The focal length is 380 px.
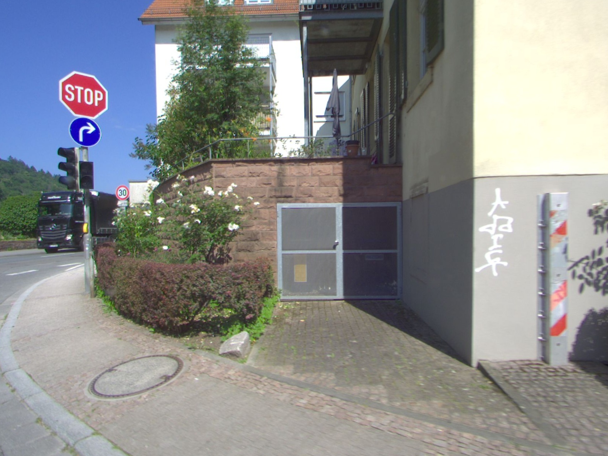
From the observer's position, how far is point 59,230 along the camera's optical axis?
24.6 m

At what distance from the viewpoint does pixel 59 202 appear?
2460 cm

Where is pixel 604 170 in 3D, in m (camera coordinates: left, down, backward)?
(-2.73, -0.50, -3.47)

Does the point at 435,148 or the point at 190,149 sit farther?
the point at 190,149

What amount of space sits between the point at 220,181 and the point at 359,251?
2694mm

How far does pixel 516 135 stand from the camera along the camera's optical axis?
11.5 ft

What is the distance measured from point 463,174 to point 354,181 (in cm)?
280

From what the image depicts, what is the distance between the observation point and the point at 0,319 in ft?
21.3

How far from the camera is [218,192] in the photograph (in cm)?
577

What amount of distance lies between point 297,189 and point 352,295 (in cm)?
205

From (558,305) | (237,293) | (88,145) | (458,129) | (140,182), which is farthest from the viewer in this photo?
(140,182)

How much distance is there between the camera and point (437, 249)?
4.66 metres

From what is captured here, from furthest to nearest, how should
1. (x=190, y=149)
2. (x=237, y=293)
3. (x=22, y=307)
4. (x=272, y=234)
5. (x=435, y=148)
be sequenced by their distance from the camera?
(x=190, y=149) → (x=22, y=307) → (x=272, y=234) → (x=435, y=148) → (x=237, y=293)

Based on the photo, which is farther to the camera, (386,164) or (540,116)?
(386,164)

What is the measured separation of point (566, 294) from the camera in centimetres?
345

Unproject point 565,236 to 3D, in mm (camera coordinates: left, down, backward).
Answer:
(-2309, 77, -3367)

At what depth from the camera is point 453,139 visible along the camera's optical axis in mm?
4126

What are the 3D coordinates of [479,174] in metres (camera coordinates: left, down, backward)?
(-1.61, -0.47, -3.51)

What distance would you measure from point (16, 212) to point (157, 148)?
2651 cm

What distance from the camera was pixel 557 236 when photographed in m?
3.38

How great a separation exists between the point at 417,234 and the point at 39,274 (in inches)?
494

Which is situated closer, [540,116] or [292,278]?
[540,116]

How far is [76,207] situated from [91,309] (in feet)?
78.0
